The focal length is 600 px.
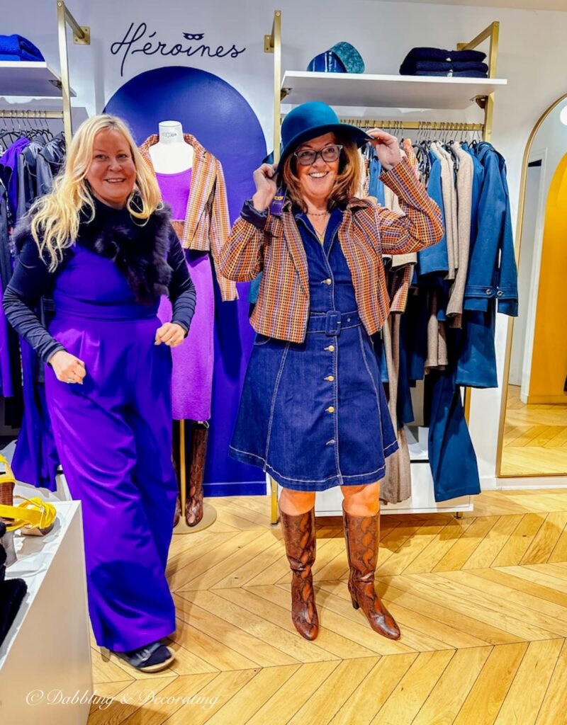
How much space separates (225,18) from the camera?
277 cm

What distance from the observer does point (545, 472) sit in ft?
10.8

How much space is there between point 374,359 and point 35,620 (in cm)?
122

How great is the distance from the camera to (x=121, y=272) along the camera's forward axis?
175 centimetres

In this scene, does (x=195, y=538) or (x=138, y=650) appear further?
(x=195, y=538)

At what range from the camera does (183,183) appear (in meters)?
2.61

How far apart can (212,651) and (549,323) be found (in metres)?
2.43

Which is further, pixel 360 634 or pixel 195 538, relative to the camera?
pixel 195 538

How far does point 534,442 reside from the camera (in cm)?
332

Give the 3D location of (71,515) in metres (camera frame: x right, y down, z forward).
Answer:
(-0.49, 0.36, 1.41)

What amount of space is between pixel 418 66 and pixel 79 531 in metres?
2.21

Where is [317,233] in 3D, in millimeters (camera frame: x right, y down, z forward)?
(102, -393, 1834)

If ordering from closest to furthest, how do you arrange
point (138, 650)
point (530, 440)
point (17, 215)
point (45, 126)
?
point (138, 650) < point (17, 215) < point (45, 126) < point (530, 440)

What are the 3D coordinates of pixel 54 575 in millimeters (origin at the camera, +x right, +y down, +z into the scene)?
(-475, 444, 1257)

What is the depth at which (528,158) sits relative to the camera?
301 centimetres

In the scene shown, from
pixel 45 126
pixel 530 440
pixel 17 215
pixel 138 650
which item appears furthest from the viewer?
pixel 530 440

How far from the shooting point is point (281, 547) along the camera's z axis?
8.57 ft

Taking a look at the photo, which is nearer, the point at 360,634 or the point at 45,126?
the point at 360,634

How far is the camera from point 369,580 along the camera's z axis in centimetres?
203

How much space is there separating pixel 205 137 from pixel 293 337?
4.89 feet

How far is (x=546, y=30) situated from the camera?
9.66 ft

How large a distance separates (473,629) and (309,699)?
2.13ft

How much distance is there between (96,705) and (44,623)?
688mm
